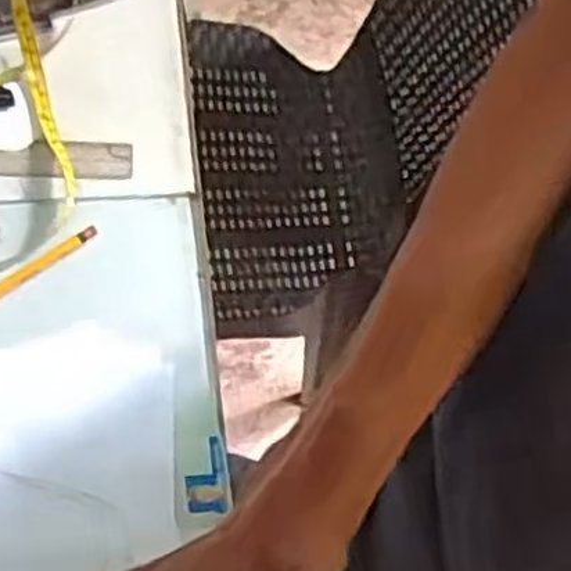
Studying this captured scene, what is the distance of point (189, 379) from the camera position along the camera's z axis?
624 millimetres

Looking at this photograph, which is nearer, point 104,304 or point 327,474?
point 327,474

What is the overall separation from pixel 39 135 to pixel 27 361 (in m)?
0.167

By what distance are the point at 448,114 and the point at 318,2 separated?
72.4cm

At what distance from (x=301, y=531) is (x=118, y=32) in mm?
491

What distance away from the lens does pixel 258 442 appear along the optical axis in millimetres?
1349

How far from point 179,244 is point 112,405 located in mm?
124

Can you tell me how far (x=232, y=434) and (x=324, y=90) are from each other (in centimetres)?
52.4

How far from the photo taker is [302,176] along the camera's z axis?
1046mm

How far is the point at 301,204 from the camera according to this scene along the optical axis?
1033 millimetres

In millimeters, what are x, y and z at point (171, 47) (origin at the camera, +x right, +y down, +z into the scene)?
(-86, -174, 700)

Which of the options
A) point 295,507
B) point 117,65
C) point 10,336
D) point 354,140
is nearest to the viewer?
point 295,507

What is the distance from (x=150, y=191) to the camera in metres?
0.661

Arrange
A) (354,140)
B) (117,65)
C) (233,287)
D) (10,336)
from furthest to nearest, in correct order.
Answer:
(354,140) → (233,287) → (117,65) → (10,336)

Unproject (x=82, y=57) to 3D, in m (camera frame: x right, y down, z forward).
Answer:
(-0.148, -0.165, 0.682)

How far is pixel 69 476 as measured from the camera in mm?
572

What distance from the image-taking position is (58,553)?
1.820 feet

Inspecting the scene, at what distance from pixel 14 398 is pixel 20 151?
0.591 ft

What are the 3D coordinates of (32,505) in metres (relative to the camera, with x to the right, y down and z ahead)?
(-0.158, 0.138, 0.560)

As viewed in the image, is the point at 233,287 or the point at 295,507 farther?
the point at 233,287

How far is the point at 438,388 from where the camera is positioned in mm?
334

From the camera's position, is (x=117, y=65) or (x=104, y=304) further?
(x=117, y=65)

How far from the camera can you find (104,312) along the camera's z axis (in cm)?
61.9
